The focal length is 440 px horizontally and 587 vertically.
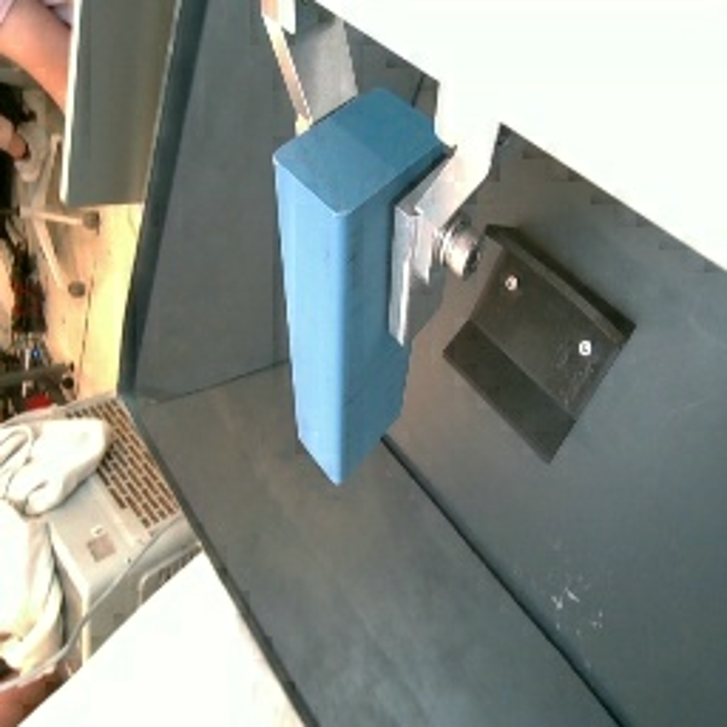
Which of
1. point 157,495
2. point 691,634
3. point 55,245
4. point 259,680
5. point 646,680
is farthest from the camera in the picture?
point 55,245

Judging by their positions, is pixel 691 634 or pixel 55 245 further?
pixel 55 245

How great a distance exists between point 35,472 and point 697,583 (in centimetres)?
109.3

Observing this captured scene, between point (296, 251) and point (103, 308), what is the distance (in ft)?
8.89

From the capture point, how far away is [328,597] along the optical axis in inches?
18.16

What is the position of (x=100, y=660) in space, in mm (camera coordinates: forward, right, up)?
(399, -232, -203)

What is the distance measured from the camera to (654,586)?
37.5 centimetres

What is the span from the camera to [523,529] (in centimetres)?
43.6

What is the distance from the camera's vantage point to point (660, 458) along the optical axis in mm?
362

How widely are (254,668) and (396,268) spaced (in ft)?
1.55

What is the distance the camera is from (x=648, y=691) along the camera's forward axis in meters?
0.39

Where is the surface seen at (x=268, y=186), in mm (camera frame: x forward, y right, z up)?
(471, -93, 142)

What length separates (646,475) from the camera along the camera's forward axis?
36.9cm

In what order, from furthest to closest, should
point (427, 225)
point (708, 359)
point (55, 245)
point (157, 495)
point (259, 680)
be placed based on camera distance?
point (55, 245)
point (157, 495)
point (259, 680)
point (708, 359)
point (427, 225)

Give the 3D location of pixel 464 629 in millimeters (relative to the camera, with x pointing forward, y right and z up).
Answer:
(436, 108, -197)

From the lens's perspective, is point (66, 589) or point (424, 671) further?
point (66, 589)

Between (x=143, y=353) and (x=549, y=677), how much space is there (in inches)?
20.25

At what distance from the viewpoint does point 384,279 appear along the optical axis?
0.12 metres

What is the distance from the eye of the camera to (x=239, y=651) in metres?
0.48

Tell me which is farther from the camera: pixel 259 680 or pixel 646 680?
pixel 259 680

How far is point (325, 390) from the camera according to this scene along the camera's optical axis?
0.478 ft

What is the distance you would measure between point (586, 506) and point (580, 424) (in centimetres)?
5.7

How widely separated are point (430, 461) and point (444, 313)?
12.4cm
